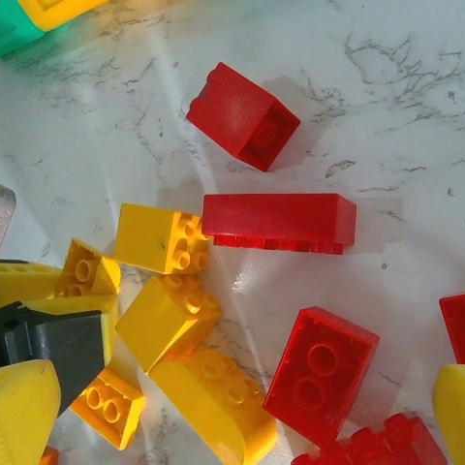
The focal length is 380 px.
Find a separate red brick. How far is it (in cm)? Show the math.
Position in the image: (328, 351)
Edges: (296, 430), (342, 319)
Apparent size = √((342 − 296)² + (430 − 319)²) = 120 px
Physical size ≈ 4.9 cm
Distance from the camera = focal length × physical size / apparent size = 380 × 4.9 / 120 = 15.5 cm
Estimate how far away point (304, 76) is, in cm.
19.2
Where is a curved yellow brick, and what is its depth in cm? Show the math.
Position in the image: (219, 399)
Edges: (191, 426), (249, 378)
Apparent size = √((249 − 191)² + (426 − 378)²) = 75 px
Physical size ≈ 3.5 cm
Distance from the camera = focal length × physical size / apparent size = 380 × 3.5 / 75 = 17.7 cm
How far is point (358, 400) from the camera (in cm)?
16.7
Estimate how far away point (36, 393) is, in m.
0.085
